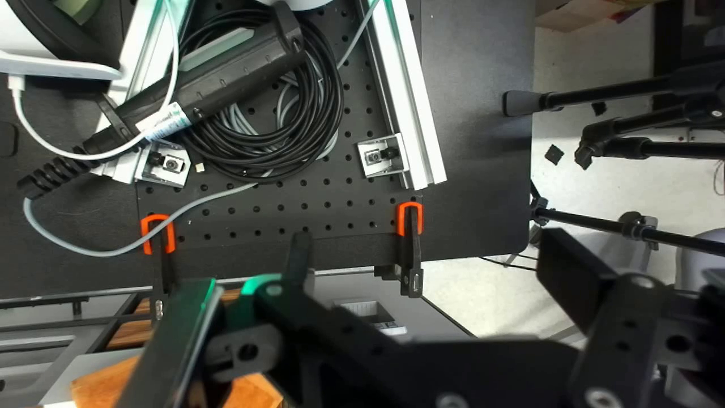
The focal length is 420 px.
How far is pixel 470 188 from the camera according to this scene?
1.882 feet

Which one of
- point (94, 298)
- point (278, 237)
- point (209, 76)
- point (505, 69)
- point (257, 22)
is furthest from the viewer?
point (94, 298)

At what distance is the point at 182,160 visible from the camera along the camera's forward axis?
45.4cm

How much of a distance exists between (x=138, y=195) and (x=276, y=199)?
0.15 m

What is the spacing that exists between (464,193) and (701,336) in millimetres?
474

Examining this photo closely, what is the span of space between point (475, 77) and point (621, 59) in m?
1.42

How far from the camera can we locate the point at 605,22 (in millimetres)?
1585

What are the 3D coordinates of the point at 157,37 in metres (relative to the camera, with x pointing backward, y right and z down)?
(-0.408, -0.201, -0.165)

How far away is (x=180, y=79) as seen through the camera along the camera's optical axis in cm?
39.1

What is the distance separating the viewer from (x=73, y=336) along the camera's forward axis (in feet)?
3.30

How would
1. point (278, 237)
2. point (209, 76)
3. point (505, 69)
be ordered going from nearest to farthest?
point (209, 76) < point (278, 237) < point (505, 69)

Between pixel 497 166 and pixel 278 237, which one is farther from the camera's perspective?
pixel 497 166

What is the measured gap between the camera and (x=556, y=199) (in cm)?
170.0

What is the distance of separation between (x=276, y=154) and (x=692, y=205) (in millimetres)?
2156

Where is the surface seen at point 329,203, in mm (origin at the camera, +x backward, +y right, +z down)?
(-519, -41, -1)

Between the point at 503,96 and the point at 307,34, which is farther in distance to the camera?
the point at 503,96

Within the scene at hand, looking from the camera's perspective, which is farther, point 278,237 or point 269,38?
point 278,237

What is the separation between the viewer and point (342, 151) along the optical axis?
1.670 feet

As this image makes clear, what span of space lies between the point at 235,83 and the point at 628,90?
413 millimetres

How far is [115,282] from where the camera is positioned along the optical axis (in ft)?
1.56

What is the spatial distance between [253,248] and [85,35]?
0.27 metres

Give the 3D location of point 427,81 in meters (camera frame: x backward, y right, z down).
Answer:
(-0.539, 0.085, -0.160)

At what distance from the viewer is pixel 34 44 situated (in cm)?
39.2
